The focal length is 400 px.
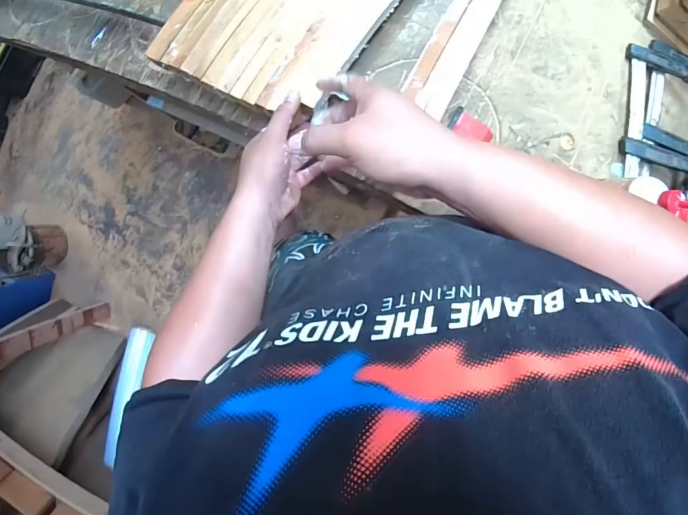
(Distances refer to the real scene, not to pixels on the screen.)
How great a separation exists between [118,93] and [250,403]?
1116 millimetres

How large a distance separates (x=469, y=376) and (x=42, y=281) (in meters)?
1.73

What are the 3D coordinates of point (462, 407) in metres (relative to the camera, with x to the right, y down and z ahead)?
(0.055, 0.071, 0.175)

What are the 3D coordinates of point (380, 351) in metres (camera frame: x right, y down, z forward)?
(0.020, 0.053, 0.224)

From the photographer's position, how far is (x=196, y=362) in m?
0.34

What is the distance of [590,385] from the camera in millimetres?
157

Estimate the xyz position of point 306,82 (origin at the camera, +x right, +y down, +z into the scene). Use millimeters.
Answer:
(-46, -196, 419)

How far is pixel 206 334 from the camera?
0.35 meters

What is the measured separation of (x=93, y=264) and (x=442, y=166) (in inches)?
59.84

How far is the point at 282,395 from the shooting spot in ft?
0.63

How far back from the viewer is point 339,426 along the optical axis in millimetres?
173

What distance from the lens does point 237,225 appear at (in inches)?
15.61

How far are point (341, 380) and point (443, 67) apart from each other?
377mm

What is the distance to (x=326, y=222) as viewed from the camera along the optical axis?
4.563ft

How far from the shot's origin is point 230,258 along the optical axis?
15.16 inches

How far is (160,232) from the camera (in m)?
1.36

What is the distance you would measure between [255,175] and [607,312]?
0.34m

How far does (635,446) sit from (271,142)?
400 mm

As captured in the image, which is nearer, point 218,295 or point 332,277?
point 332,277
